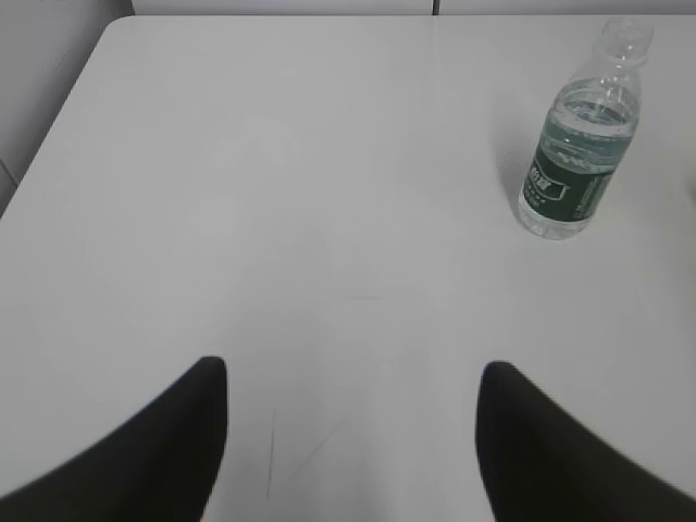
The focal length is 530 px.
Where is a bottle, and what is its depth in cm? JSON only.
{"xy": [578, 146], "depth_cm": 37.5}
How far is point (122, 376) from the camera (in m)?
0.366
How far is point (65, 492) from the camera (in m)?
0.069
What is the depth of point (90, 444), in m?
0.338
